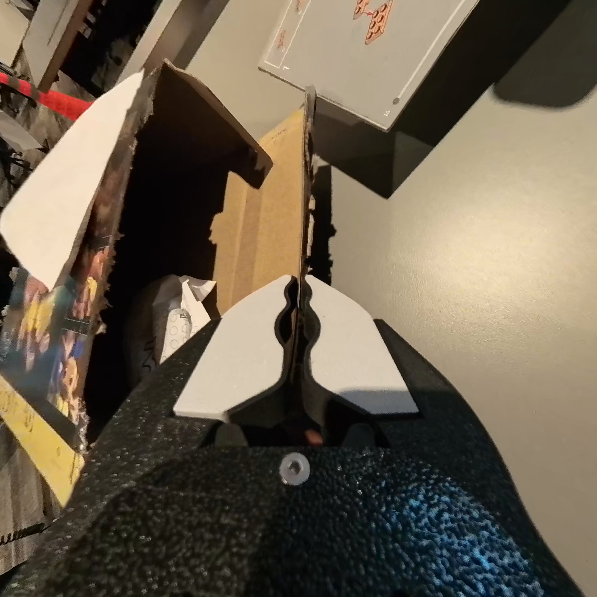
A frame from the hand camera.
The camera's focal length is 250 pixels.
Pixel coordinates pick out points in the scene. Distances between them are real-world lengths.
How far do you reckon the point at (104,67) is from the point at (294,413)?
3463mm
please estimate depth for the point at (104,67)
2249mm
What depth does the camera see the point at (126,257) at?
257mm
